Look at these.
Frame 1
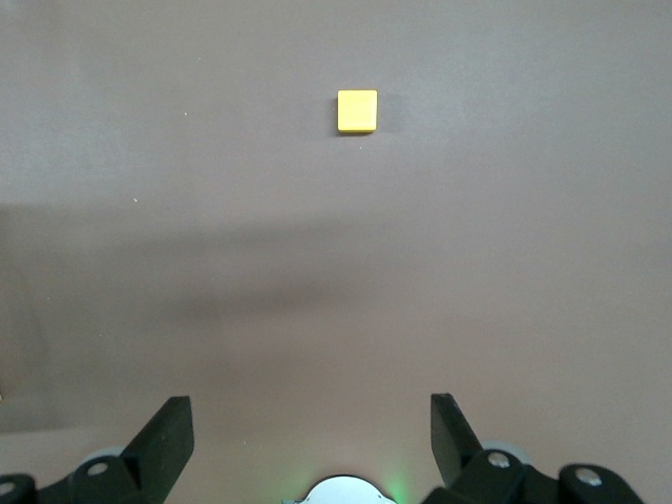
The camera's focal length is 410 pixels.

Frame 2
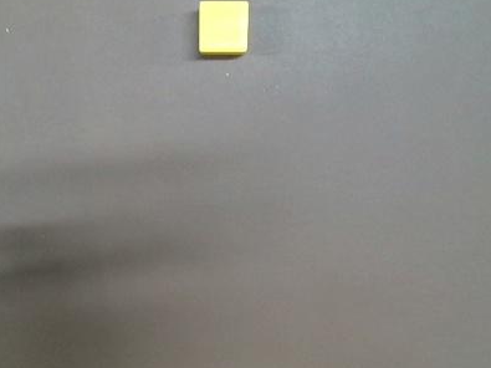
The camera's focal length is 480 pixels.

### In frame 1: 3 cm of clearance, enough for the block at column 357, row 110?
no

